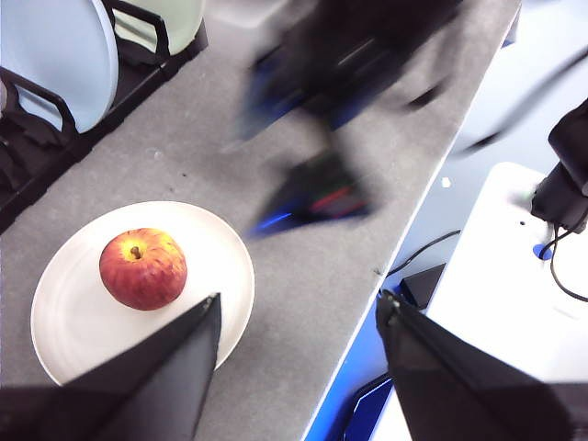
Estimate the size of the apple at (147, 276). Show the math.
Physical size ≈ 7.4 cm
Endpoints: (125, 232), (162, 306)
Size in the image = √((162 - 125)² + (306 - 232)²) = 83 px
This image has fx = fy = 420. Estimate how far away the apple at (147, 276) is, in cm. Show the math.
Depth = focal length × physical size / size in the image = 420 × 7.4 / 83 = 37.4 cm
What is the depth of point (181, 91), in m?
0.56
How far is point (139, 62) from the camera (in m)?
0.56
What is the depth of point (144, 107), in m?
0.55
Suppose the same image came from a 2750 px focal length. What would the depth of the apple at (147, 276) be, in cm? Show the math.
Depth = focal length × physical size / size in the image = 2750 × 7.4 / 83 = 245.2 cm
